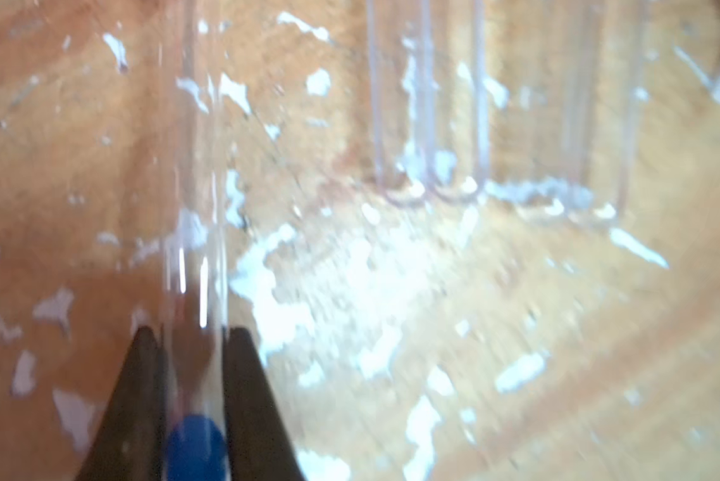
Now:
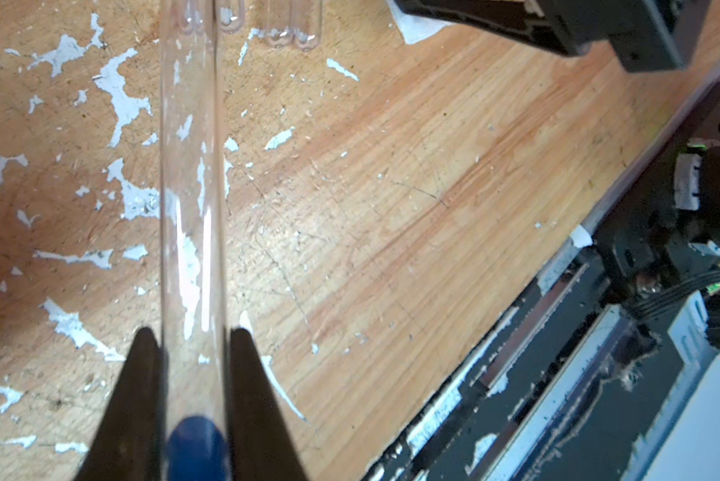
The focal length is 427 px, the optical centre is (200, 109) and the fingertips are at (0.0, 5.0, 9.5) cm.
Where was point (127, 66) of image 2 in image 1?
[279, 255]
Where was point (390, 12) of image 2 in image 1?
out of view
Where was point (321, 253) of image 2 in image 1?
out of view
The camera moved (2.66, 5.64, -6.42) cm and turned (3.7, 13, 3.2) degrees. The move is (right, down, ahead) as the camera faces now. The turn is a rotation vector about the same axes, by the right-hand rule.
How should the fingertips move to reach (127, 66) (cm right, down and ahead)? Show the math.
Same point in image 1: (279, 255)
Lens distortion: small
With the camera's turn undone = (279, 255) rotated by (-3.7, -13, -3.2) degrees = (191, 282)
Disparity in y = 282 − 66 = 216 px
Pixels from centre = 282 − 109 = 173 px
Depth = (focal length × move down − pixels from centre × move ahead) ÷ disparity = (427 × 5.64 − 173 × (-6.42)) ÷ 216 = (2408.28 − (-1110.66)) ÷ 216 = 3518.94 ÷ 216 = 16.3 cm
Right of the camera = (x − centre x) × depth ÷ focal length = (127 − 200) × 16.3 ÷ 427 = -2.8 cm
Down from the camera = (y − centre y) × depth ÷ focal length = (66 − 109) × 16.3 ÷ 427 = -1.6 cm
From the fingertips = (right, down, depth) − fingertips = (-2.8, -1.6, 16.3) − (0.0, 5.0, 9.5) = (-2.8, -6.6, 6.8) cm
Between the fingers? no
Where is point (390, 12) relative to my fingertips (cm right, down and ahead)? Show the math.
Same point in image 1: out of view, so can't triangulate
Depth by eye ≈ 21.8 cm
Right of the camera ≈ 9.7 cm
Down from the camera ≈ -4.7 cm
From the fingertips = (right, down, depth) − fingertips = (9.7, -4.7, 21.8) − (0.0, 5.0, 9.5) = (9.7, -9.7, 12.3) cm
Between the fingers? no
